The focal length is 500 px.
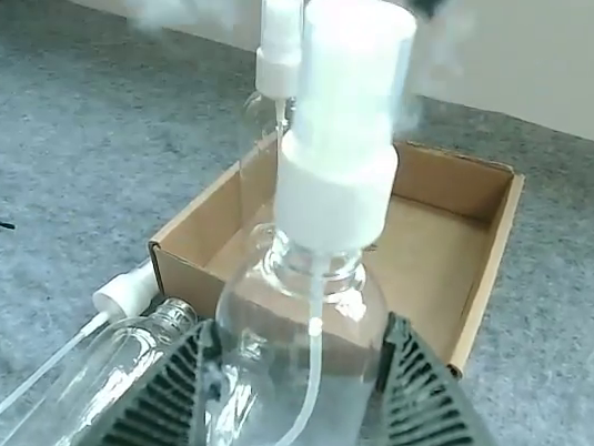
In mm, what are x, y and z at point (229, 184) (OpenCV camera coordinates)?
(-38, -22, 286)

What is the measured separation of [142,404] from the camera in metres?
0.09

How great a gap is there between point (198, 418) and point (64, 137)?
0.35 meters

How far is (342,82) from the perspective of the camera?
0.245 feet

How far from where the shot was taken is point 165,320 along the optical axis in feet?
0.73

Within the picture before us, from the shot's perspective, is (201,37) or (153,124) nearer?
(153,124)

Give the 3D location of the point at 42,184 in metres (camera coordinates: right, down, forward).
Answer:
(-0.171, -0.026, 0.346)

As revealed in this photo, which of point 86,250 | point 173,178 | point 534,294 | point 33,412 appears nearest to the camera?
point 33,412

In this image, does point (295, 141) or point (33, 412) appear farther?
point (33, 412)

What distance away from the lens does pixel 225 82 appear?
473mm

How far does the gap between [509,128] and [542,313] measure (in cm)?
20.5

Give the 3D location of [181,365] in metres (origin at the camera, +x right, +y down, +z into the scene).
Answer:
(-0.024, 0.030, 0.107)

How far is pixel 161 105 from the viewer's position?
1.428 ft

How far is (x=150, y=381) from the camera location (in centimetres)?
9.9

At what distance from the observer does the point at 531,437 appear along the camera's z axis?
0.21 metres

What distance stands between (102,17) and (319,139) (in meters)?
0.60

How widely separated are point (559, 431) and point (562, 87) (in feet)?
0.95

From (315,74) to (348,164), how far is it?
0.01m

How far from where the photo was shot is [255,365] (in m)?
0.12

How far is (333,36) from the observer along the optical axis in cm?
7.1

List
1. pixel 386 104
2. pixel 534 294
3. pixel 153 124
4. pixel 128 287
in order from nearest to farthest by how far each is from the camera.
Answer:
pixel 386 104, pixel 128 287, pixel 534 294, pixel 153 124

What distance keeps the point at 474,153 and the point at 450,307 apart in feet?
0.55

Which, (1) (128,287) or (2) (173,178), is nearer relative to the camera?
(1) (128,287)
